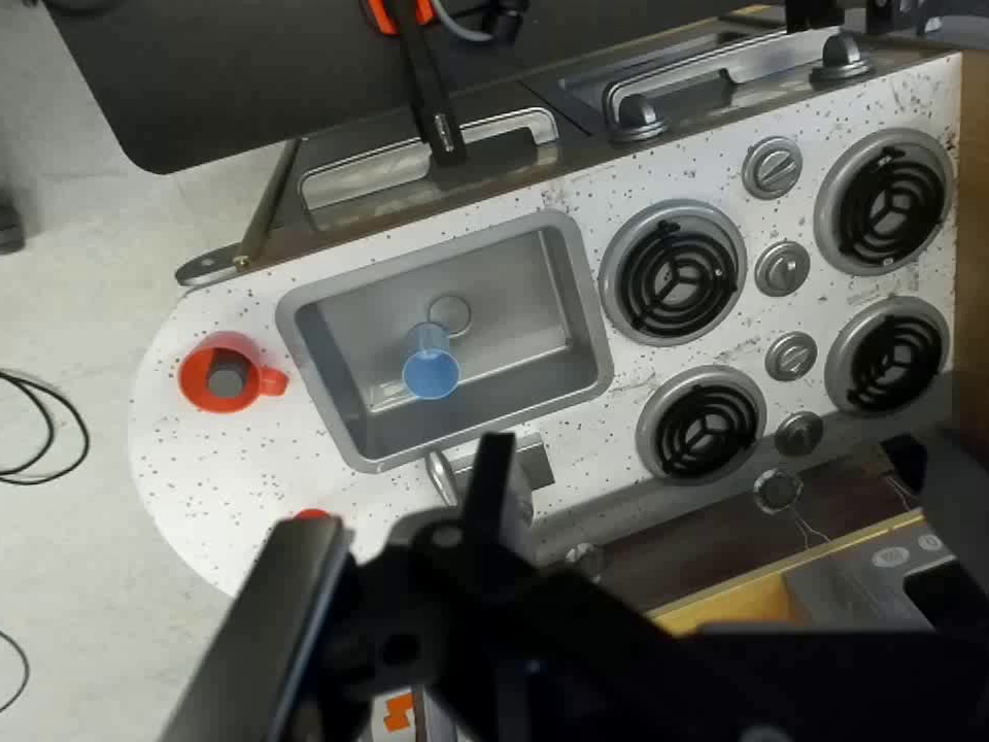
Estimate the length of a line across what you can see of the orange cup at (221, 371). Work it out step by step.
Physical size ~ 5.6 cm
Edge pixels: (196, 347), (252, 402)
Apparent size = sqrt((252 - 196)**2 + (402 - 347)**2) = 78 px
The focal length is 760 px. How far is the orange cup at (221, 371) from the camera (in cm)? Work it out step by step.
Distance = focal length * physical size / apparent size = 760 * 5.6 / 78 = 54.6 cm
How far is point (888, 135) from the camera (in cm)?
65.2
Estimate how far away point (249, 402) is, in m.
0.566
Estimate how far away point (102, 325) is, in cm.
109.0
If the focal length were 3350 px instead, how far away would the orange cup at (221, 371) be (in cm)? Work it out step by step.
Distance = focal length * physical size / apparent size = 3350 * 5.6 / 78 = 240.5 cm
